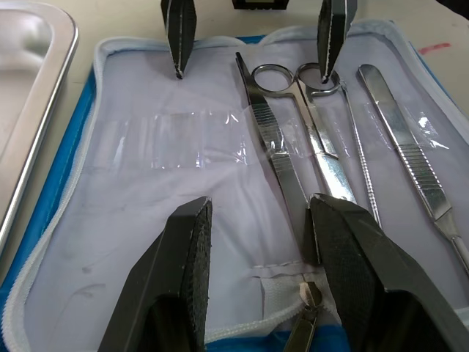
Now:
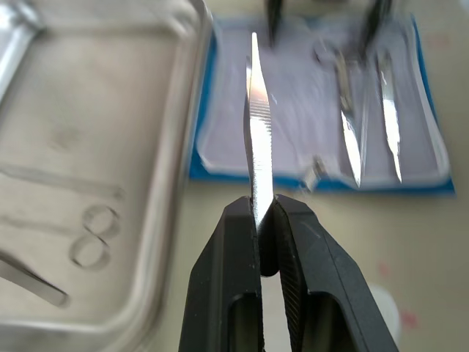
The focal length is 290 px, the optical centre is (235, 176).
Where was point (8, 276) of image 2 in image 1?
out of view
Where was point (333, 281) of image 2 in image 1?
on the gripper
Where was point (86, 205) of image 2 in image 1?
out of view
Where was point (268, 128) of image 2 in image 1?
moved
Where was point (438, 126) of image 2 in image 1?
out of view
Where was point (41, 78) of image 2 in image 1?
out of view
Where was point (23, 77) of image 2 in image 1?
out of view
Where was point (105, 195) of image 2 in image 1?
out of view
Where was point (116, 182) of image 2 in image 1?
out of view
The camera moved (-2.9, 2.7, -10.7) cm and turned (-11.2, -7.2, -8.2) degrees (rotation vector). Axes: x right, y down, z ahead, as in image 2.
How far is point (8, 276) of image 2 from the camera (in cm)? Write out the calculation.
Same point in image 1: out of view, so can't triangulate
Depth by eye ≈ 21.0 cm
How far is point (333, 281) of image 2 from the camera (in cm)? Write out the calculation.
Same point in image 1: it moves with the camera, so can't triangulate
Depth by eye ≈ 6.1 cm
